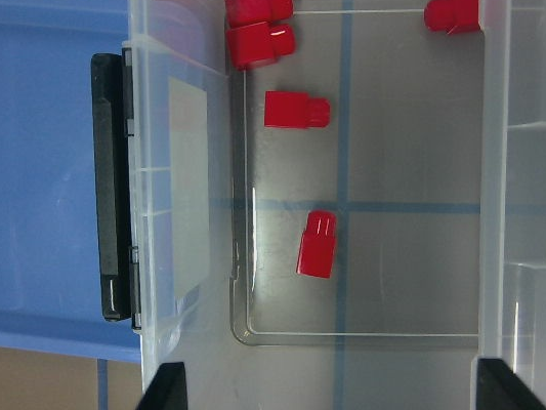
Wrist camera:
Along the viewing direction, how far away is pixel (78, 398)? approximately 0.492 m
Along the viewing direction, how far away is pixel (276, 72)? approximately 0.436 m
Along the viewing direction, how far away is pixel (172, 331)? approximately 0.325 m
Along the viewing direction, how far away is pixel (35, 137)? approximately 0.467 m
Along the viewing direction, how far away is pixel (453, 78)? approximately 0.424 m
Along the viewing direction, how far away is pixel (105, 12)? approximately 0.436 m
